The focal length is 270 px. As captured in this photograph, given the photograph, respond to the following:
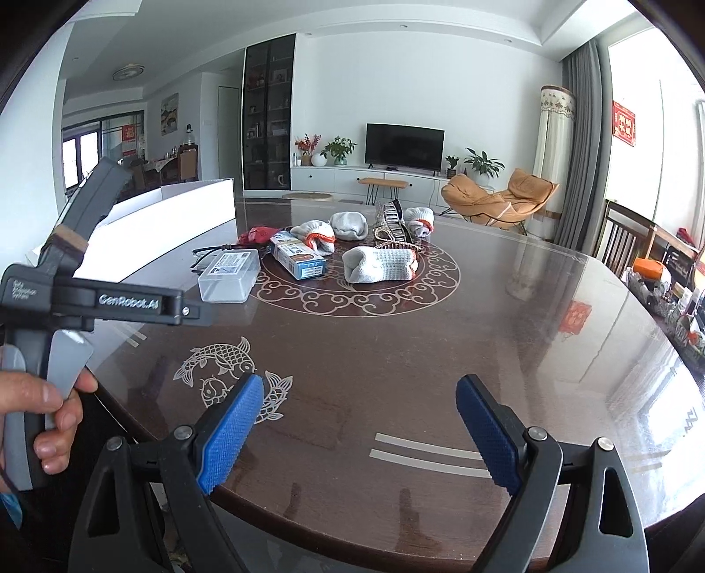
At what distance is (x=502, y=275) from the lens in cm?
36.5

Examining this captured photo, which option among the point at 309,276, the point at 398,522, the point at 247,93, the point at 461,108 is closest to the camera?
the point at 398,522

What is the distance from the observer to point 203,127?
314.6cm

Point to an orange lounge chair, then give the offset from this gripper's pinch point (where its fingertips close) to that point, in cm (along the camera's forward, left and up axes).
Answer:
(498, 201), offset (130.2, -87.6, 65.6)

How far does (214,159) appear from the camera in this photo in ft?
11.816

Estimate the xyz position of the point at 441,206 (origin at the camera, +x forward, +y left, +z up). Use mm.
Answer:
(2508, -846, 950)

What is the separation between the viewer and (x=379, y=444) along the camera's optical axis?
0.152 m

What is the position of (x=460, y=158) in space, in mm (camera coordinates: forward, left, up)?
(2371, -1072, 1475)

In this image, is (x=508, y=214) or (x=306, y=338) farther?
(x=508, y=214)

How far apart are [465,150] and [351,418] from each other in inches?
114.97

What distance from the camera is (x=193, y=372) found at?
188 mm

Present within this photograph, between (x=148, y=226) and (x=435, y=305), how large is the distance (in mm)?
459

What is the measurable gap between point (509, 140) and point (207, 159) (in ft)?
14.012

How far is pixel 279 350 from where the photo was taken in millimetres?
220

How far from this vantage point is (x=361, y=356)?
219 millimetres

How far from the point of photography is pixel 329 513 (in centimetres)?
11.2

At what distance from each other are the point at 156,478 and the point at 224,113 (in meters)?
5.135

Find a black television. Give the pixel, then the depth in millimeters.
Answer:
(404, 142), 2456 millimeters

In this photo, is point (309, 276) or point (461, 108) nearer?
point (309, 276)
